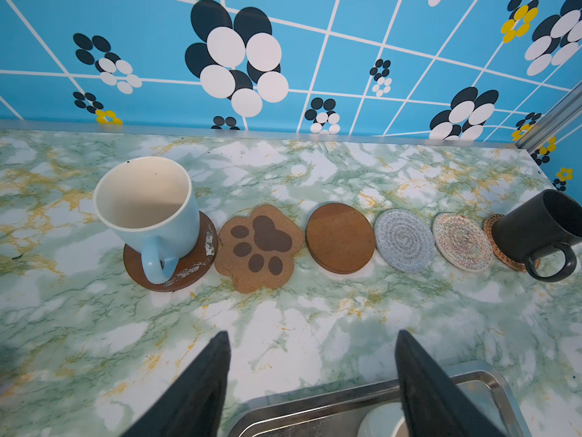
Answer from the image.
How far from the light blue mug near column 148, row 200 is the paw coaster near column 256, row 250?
approximately 148 millimetres
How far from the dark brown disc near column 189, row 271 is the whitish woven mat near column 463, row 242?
approximately 437 millimetres
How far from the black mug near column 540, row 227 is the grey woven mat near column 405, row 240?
approximately 195 millimetres
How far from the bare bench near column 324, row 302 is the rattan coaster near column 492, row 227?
approximately 355 millimetres
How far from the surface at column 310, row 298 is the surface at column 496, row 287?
approximately 309 millimetres
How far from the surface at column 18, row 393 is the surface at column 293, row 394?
approximately 274 millimetres
